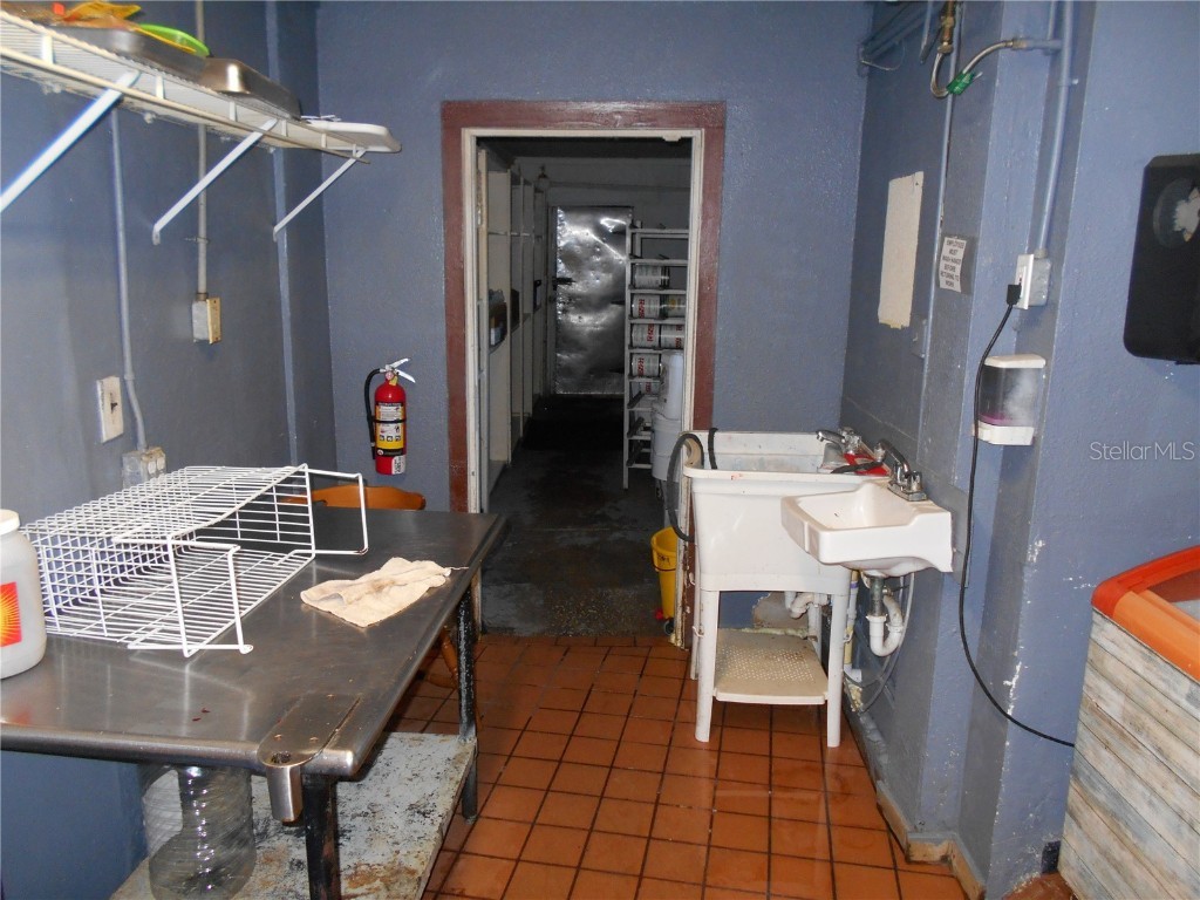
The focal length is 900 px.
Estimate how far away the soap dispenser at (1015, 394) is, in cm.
191.1
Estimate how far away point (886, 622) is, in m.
2.268
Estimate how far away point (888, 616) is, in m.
2.268
